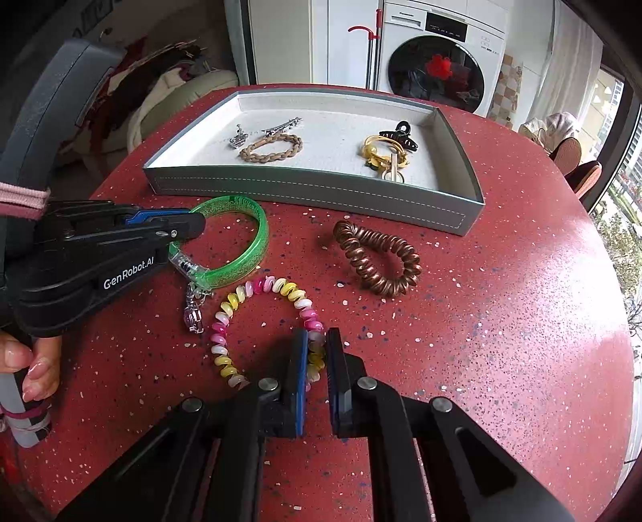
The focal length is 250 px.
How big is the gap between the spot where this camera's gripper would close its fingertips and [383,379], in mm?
42

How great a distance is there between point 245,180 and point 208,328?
10.8 centimetres

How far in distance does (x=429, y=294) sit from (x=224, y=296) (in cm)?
12.8

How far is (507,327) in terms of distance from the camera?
0.420 ft

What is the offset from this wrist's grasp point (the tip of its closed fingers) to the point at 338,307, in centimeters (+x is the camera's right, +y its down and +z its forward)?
(1.3, -1.7, 1.2)

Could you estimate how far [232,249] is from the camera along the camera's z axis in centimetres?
16.5

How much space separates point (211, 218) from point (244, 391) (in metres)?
0.15

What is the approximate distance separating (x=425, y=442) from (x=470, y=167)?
0.670 ft

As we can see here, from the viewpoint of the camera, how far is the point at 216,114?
0.845 ft

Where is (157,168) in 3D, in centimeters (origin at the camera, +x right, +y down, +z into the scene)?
(-13.9, -9.3, 17.2)

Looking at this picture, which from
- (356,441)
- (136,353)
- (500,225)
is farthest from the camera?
(500,225)

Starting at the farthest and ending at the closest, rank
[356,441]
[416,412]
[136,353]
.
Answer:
[136,353] > [356,441] > [416,412]

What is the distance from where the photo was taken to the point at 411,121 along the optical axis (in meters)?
0.27

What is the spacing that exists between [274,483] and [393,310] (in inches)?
4.63

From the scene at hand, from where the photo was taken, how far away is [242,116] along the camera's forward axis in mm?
290

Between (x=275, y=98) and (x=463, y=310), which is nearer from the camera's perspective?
(x=463, y=310)

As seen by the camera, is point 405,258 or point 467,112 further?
point 467,112

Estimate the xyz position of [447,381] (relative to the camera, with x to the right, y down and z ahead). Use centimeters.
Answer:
(7.5, 6.0, 11.5)

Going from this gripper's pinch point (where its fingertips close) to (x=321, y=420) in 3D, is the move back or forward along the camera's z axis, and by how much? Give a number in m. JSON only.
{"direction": "back", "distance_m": 0.021}

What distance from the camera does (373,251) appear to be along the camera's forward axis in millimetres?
161

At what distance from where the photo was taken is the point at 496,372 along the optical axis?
11.3cm

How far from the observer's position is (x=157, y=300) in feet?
0.47

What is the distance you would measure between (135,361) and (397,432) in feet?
0.51

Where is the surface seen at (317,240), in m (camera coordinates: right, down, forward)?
(0.002, -0.023, 0.167)

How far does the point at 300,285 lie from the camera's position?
14.9 cm

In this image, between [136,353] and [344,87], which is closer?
[136,353]

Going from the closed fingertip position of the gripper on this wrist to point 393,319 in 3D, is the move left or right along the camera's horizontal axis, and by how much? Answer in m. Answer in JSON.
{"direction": "right", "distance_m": 0.044}
